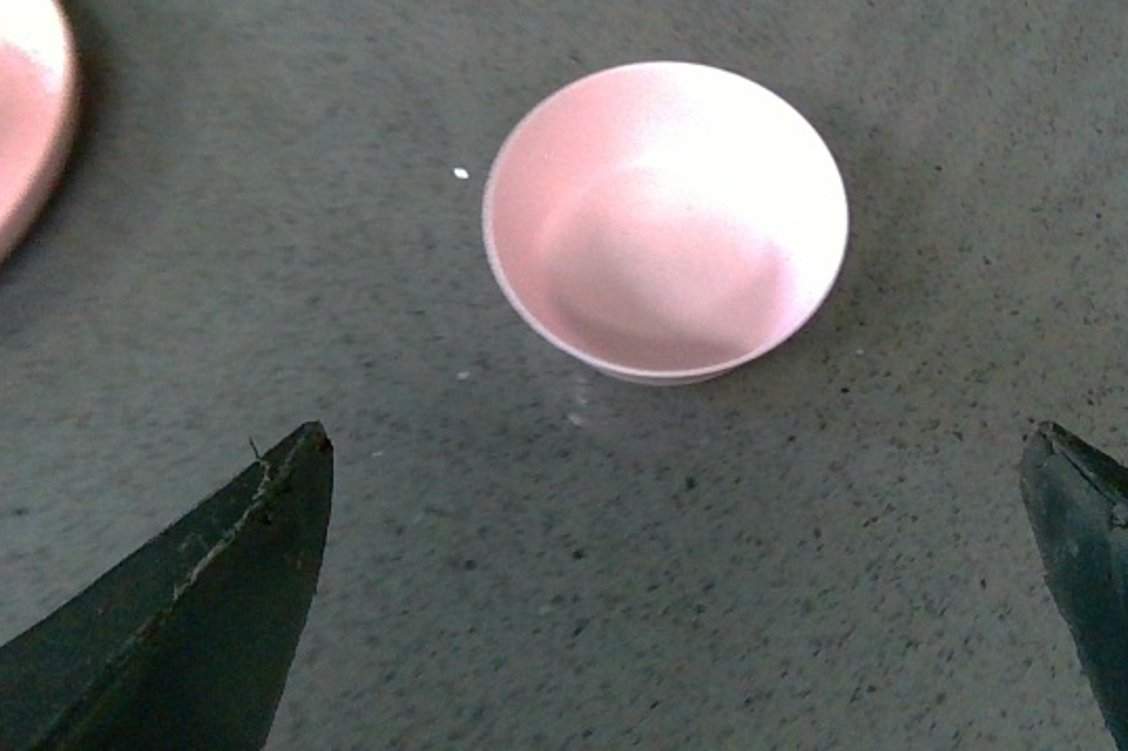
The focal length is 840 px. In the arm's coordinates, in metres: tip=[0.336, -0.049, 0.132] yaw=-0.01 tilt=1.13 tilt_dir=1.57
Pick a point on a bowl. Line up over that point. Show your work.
Bowl: pixel (665, 219)
Going straight down, the gripper lands at: (643, 679)
Offset right in the picture ≈ 0.010 m
Offset up in the picture ≈ 0.163 m
Picture right, in the arm's axes = (cos(yaw), sin(yaw)) = (cos(-0.01), sin(-0.01)) = (1.000, -0.010)
Picture up, in the arm's axes = (-sin(yaw), cos(yaw)) = (0.010, 1.000)
Move = offset right * picture right + offset up * picture up = 0.010 * (1.000, -0.010) + 0.163 * (0.010, 1.000) = (0.012, 0.163) m
New position = tip + move = (0.336, -0.049) + (0.012, 0.163) = (0.348, 0.114) m
Distance to move = sqrt(0.012^2 + 0.163^2) = 0.163 m
Lined up before the move (within 0.02 m)? 0.163 >= 0.02, so no
